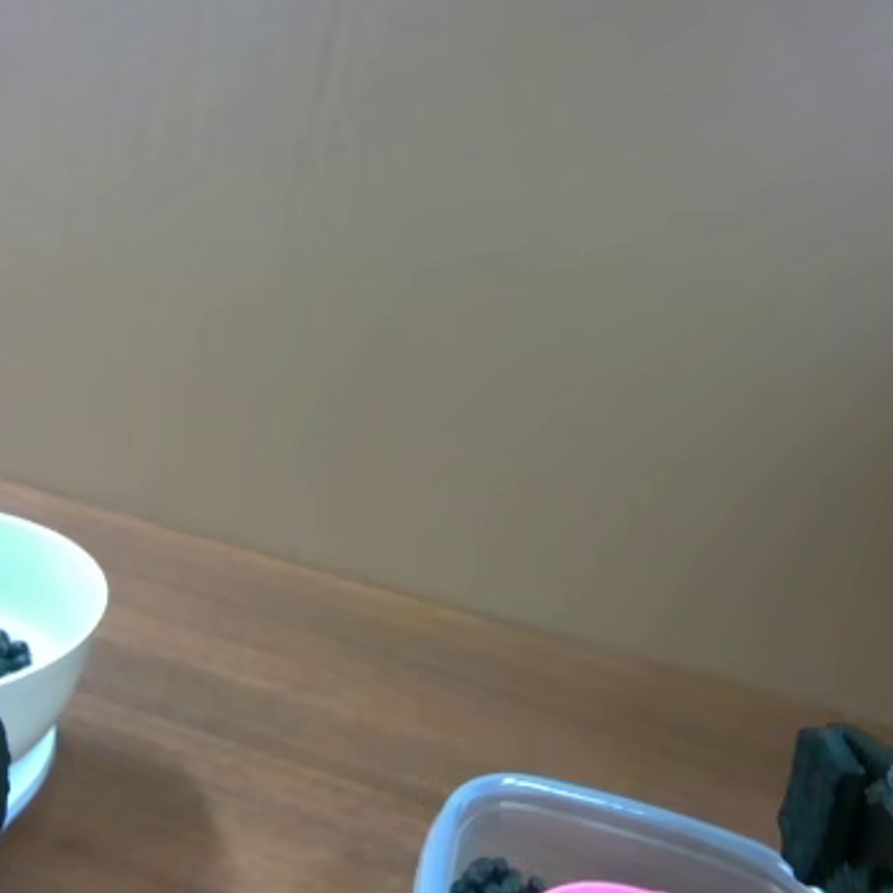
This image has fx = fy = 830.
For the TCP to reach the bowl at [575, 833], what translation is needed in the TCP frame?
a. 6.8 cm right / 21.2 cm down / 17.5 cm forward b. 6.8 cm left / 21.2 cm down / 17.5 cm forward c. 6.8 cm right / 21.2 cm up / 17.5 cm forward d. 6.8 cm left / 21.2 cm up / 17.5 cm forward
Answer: a.
